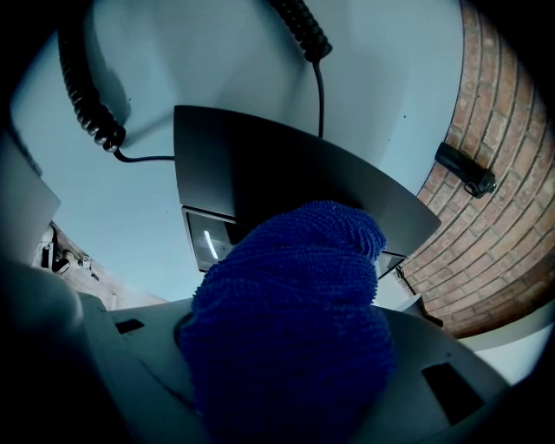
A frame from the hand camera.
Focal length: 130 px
Say the depth of pixel <381, 140>. Answer in a sentence.
Pixel <381, 140> is at a depth of 116 mm.
Estimate the distance that separates pixel <366, 151> and pixel <281, 121>. Answer in a sentence.
Pixel <281, 121> lies at a distance from pixel <366, 151> of about 108 mm.
Work out whether pixel <366, 151> or pixel <214, 136> is the more distant one. Answer in a sentence.
Of pixel <366, 151> and pixel <214, 136>, the one with the larger depth is pixel <366, 151>.
